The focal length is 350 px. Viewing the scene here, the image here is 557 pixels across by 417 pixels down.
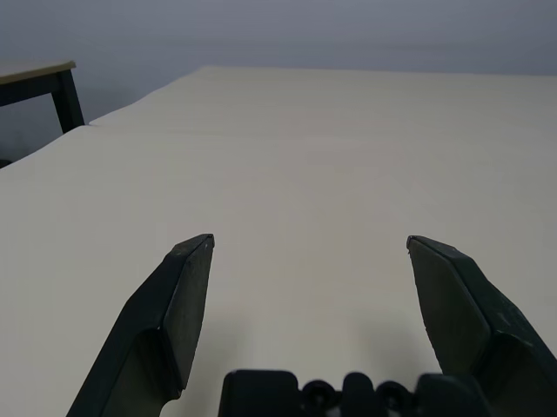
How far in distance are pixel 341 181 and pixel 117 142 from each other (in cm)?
26.8

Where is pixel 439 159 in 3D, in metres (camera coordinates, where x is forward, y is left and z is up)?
(0.362, -0.171, 0.057)

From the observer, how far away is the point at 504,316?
2.97 inches

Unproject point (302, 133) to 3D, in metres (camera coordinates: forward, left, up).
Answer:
(0.433, -0.030, 0.101)

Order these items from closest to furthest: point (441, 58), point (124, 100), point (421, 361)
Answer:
point (421, 361) < point (441, 58) < point (124, 100)

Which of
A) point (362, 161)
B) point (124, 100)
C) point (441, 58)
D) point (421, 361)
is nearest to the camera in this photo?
point (421, 361)

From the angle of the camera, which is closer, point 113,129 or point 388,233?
point 388,233

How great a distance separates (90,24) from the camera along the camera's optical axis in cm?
118.5

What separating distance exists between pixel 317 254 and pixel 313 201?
6.9 centimetres

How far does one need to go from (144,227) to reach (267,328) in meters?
0.127

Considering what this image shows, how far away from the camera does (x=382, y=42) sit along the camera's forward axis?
999 mm

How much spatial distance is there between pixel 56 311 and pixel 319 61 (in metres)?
1.087

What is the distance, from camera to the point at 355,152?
0.376 m

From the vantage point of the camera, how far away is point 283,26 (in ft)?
3.526

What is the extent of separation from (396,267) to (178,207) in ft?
0.544

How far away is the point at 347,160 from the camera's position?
356 millimetres

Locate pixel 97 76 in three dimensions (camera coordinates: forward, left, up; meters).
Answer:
(1.287, 0.687, 0.521)

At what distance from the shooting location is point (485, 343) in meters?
0.074

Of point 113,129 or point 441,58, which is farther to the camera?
point 441,58

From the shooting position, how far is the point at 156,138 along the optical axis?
41.4 cm

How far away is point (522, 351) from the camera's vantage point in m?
0.069

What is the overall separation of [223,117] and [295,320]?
38.8 centimetres

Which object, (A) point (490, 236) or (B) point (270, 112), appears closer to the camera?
(A) point (490, 236)
